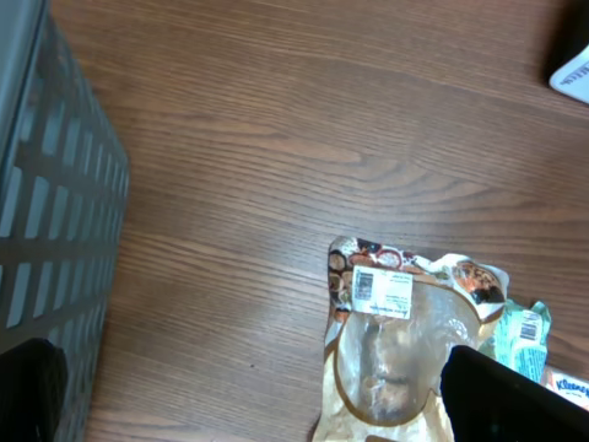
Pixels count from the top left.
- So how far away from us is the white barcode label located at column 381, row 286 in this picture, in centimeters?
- around 34.0 cm
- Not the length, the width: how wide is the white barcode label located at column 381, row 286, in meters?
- around 0.048 m
